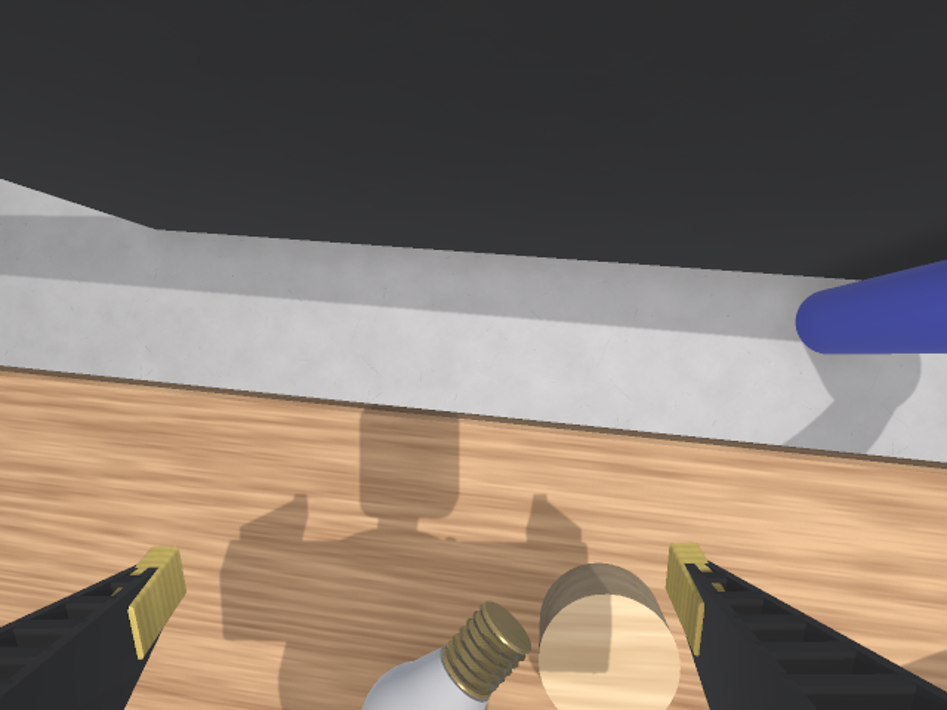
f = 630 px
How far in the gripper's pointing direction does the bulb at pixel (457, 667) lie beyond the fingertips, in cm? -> 9.2 centimeters.
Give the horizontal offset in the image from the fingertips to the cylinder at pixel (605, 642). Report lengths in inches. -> Right: 2.2 inches.
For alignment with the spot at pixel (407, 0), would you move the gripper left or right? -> Left.
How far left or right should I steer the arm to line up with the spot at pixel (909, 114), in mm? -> Right: 237 millimeters.
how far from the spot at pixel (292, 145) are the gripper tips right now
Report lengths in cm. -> 43.8 centimeters.
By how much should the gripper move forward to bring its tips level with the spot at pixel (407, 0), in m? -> 0.200 meters.
